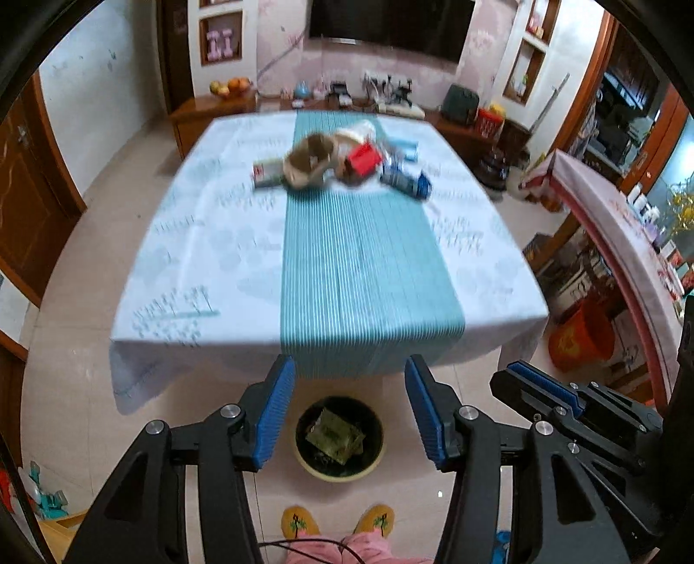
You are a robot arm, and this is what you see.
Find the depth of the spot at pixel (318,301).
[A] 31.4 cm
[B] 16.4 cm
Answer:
[A] 31.4 cm
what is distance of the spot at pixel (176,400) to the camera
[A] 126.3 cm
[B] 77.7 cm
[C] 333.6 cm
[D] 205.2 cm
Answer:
[B] 77.7 cm
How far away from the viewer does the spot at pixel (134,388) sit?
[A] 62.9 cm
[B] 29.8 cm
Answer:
[B] 29.8 cm
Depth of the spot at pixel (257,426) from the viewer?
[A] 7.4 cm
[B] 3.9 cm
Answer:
[A] 7.4 cm
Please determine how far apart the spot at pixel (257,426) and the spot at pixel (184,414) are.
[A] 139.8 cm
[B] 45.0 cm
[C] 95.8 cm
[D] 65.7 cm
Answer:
[C] 95.8 cm
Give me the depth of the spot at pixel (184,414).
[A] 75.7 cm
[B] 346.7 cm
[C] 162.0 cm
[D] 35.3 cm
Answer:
[A] 75.7 cm
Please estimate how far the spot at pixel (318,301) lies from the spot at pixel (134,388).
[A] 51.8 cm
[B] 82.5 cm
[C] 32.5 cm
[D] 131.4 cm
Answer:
[C] 32.5 cm
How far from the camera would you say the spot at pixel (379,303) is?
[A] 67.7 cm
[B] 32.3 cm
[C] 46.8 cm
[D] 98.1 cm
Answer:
[B] 32.3 cm
